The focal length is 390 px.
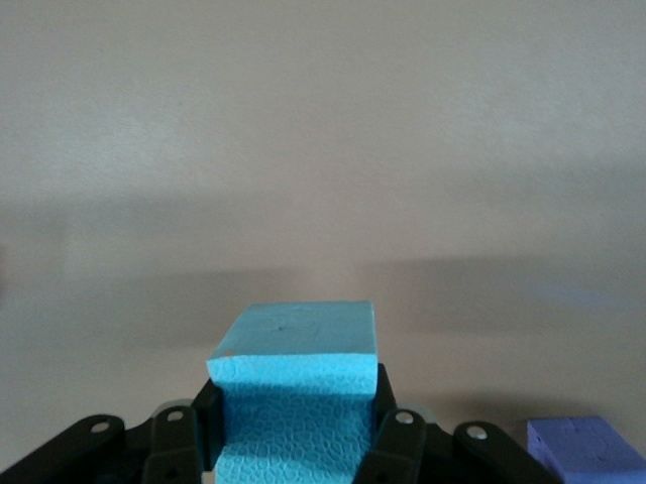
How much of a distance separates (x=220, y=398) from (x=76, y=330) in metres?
0.284

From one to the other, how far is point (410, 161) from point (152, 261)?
22.5 centimetres

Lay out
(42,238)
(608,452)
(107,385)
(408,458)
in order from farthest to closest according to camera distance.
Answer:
(107,385)
(42,238)
(608,452)
(408,458)

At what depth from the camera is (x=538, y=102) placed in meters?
0.282

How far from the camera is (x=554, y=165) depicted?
0.955 ft

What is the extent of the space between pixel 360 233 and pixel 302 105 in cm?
10.7

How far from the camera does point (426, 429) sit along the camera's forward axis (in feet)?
0.365

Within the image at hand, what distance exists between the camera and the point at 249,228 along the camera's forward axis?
0.316 metres

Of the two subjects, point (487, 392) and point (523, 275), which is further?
point (487, 392)

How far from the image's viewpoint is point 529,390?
0.332m

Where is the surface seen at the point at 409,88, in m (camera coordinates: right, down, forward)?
(0.061, -0.116, 0.286)

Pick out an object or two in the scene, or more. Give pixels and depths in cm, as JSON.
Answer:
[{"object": "blue block", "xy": [295, 388], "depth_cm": 13.1}]

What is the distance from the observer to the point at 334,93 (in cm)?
29.0

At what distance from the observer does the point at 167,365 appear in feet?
1.140

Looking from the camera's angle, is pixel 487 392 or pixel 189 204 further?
pixel 487 392

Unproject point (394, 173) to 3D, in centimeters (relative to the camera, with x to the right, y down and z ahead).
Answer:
(5.2, -5.6, 30.0)

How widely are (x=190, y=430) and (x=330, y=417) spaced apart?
0.152 feet

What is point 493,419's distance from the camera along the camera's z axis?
1.115 ft
